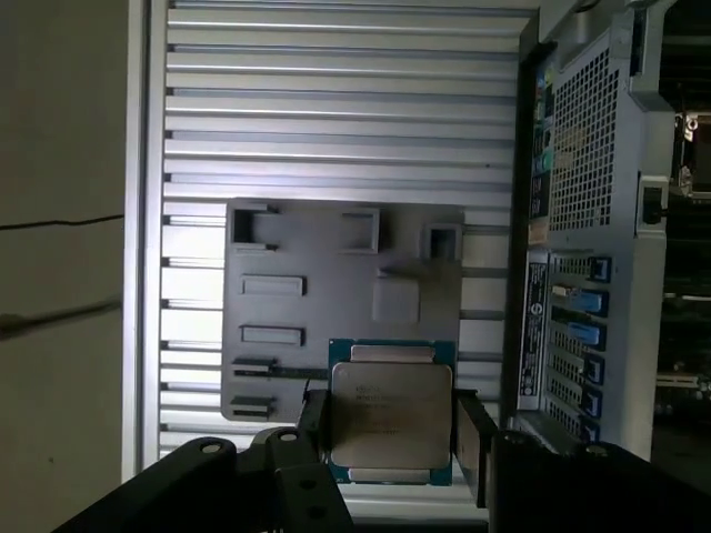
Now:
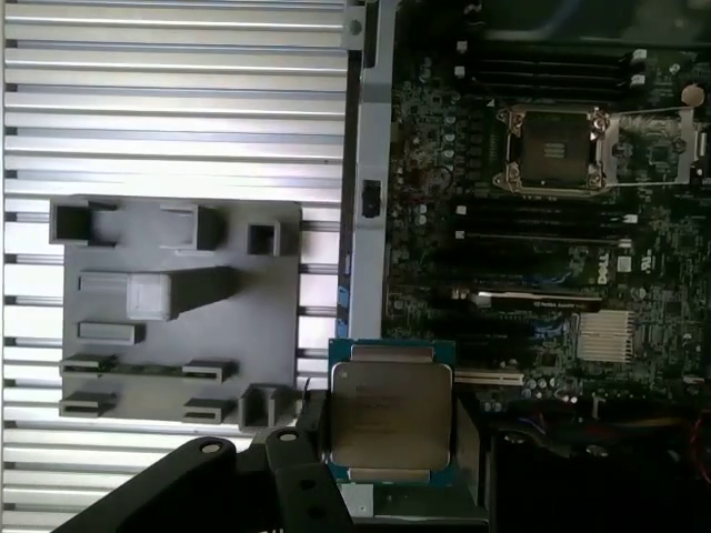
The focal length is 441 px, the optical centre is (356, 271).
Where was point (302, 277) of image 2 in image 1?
[463, 280]
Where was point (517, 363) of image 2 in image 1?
[683, 366]
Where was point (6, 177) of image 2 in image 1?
[164, 180]
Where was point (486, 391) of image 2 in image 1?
[659, 393]
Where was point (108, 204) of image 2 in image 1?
[274, 208]
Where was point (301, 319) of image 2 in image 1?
[462, 322]
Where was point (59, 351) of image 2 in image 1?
[217, 355]
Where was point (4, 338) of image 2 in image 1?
[160, 341]
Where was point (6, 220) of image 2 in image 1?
[162, 223]
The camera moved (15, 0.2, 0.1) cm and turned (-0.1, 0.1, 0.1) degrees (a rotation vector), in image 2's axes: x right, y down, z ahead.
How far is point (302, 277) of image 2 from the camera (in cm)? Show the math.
Same point in image 1: (463, 280)
Lens distortion: small
With the camera's turn undone = (463, 280) rotated by (0.1, -0.1, -0.1) degrees = (462, 279)
Parallax in x = 462 − 302 = 160 px
Pixels from centre = 462 − 356 = 106 px
Depth = (focal length × move right − pixels from centre × move ahead) ÷ parallax = (441 × 15 − 106 × 0.1) ÷ 160 = (6615 − 10.6) ÷ 160 = 6604.4 ÷ 160 = 41.3 cm
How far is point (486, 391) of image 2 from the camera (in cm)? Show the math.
Same point in image 1: (659, 393)
Lens distortion: small
With the camera's turn undone = (659, 393) rotated by (0.1, -0.1, -0.1) degrees = (658, 391)
Parallax in x = 658 − 486 = 172 px
Pixels from centre = 658 − 356 = 302 px
Depth = (focal length × move right − pixels from centre × move ahead) ÷ parallax = (441 × 15 − 302 × 0.1) ÷ 172 = (6615 − 30.2) ÷ 172 = 6584.8 ÷ 172 = 38.3 cm
